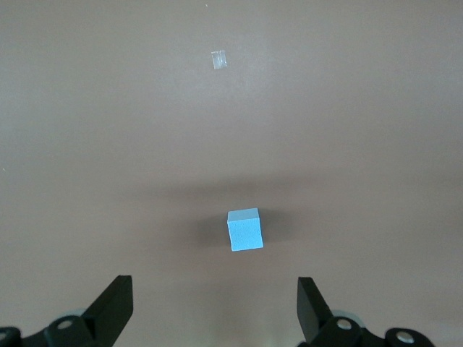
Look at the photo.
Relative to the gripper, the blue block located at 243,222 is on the right.
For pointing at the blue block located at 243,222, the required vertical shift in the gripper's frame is down.
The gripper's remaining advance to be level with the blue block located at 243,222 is 33.5 cm.
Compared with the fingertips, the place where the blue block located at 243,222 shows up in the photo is higher.
